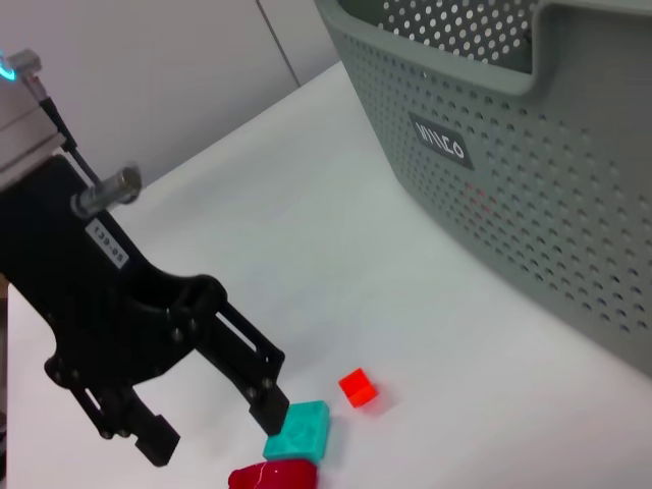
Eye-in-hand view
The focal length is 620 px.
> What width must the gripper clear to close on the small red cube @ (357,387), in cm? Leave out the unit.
1.6
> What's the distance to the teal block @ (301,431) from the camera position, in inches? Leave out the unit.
13.1
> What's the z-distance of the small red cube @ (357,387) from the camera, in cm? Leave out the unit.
33.6
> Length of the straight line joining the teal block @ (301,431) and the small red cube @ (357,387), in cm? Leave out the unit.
3.8
